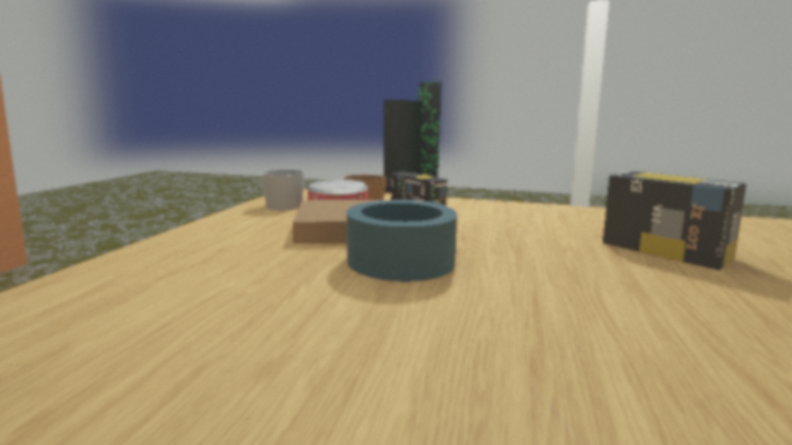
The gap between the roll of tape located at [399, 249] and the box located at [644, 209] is 17.5 centimetres.
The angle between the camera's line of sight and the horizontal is 15°.
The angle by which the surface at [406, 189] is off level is 90°.
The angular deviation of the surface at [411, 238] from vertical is 0°.
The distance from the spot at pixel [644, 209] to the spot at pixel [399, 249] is 25.9 centimetres.
